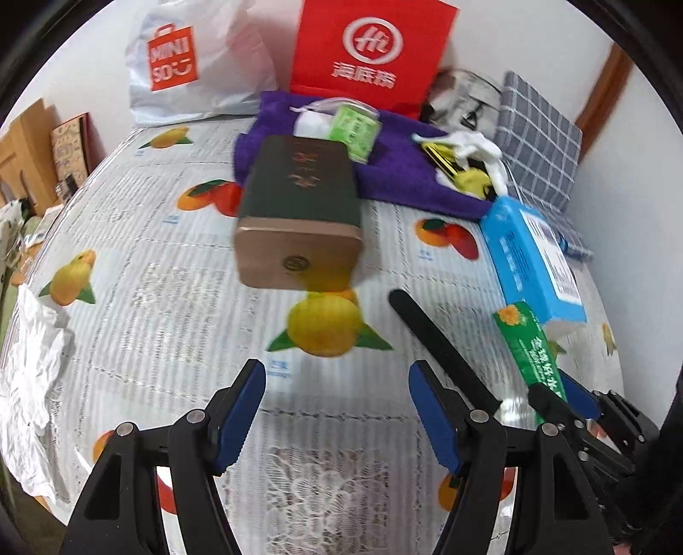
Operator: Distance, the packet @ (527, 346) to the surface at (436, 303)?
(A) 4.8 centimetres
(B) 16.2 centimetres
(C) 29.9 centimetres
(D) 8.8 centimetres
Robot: (D)
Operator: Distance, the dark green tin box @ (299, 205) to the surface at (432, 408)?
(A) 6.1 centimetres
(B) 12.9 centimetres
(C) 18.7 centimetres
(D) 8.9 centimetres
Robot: (B)
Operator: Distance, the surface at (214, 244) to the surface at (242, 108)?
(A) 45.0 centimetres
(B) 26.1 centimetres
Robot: (B)
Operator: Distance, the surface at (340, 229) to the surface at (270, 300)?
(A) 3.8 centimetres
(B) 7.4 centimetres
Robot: (B)
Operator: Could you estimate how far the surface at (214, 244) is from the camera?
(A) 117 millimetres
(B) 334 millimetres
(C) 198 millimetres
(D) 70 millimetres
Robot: (C)
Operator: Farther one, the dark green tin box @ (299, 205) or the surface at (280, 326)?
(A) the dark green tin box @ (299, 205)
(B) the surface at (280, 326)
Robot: (B)
